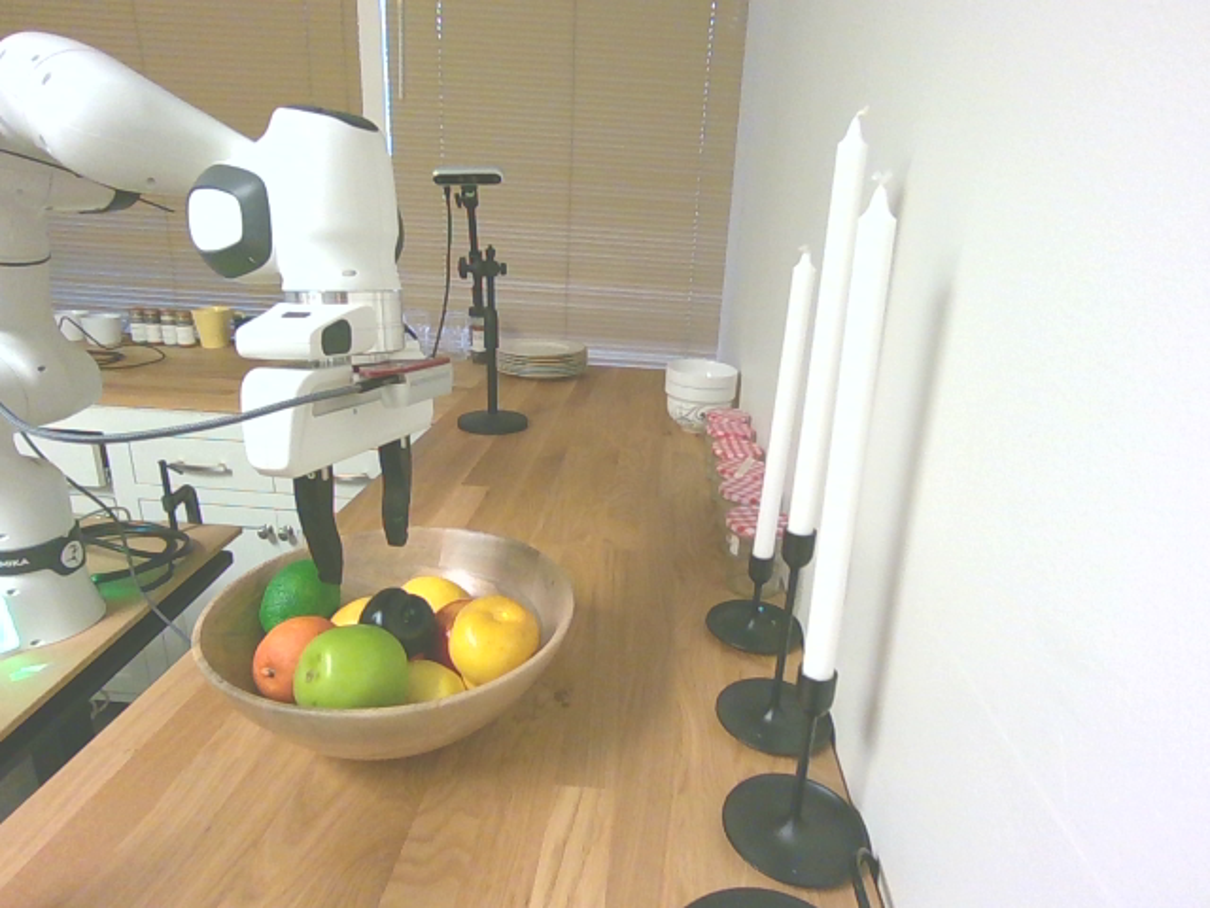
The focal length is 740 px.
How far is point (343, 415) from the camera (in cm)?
55.4
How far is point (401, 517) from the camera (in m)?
0.653
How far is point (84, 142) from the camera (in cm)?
64.4
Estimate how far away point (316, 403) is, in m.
0.529
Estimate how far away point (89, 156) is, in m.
0.651
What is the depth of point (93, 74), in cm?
63.8
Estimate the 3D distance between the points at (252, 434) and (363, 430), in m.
0.092
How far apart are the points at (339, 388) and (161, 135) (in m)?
0.330
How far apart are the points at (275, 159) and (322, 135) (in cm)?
4.2
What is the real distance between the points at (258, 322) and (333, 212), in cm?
9.3
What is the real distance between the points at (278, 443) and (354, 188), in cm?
18.7
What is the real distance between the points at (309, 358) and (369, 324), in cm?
6.0
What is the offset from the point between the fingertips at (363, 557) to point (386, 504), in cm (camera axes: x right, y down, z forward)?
1.0, -4.2, 3.0
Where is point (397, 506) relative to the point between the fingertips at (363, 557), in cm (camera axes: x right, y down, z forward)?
2.1, -4.1, 2.7
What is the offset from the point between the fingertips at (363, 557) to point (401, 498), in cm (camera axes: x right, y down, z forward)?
2.4, -4.7, 2.9
